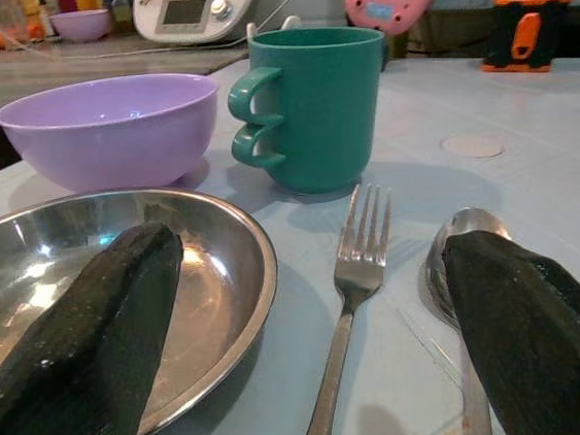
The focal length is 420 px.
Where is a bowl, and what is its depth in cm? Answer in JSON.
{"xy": [126, 131], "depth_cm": 22.4}
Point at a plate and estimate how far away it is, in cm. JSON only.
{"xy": [11, 265], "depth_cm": 20.5}
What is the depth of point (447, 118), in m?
0.397
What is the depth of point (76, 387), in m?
0.057
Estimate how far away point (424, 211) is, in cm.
25.2
